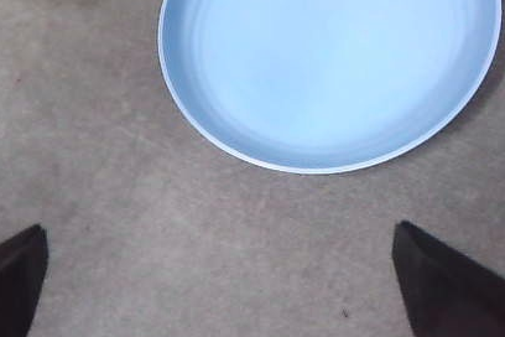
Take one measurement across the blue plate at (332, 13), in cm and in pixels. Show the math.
Actual size ~ 19.8 cm
Edge pixels: (160, 24), (499, 24)
Size in the image = 499 - 160 = 339 px
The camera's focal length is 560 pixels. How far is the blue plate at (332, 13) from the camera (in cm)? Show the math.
Depth = focal length * actual size / size in the image = 560 * 19.8 / 339 = 32.7 cm
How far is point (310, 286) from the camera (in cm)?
30.1
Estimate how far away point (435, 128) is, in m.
0.294
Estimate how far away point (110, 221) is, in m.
0.345
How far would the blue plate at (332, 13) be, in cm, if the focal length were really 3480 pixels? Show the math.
Depth = focal length * actual size / size in the image = 3480 * 19.8 / 339 = 203.3 cm
